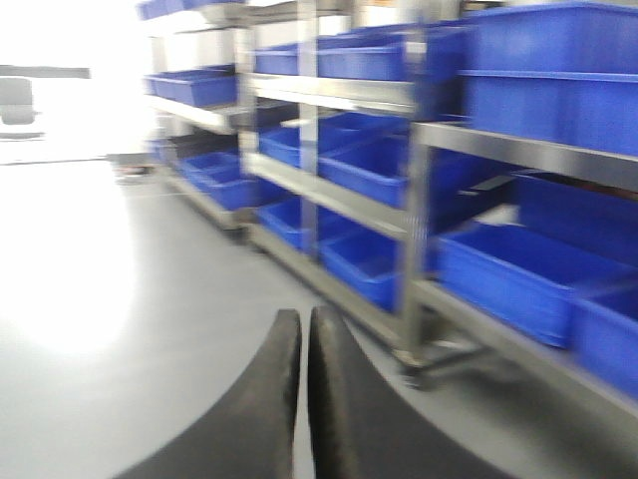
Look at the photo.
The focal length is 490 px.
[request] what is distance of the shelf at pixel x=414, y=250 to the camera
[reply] 138.9 cm or so.
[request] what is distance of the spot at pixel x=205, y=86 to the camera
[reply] 319.7 cm or so.
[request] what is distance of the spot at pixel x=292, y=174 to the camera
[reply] 243.8 cm or so.
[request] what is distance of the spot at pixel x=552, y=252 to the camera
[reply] 130.7 cm or so.
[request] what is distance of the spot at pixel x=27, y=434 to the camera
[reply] 146.8 cm or so.
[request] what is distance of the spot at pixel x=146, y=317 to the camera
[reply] 212.6 cm or so.
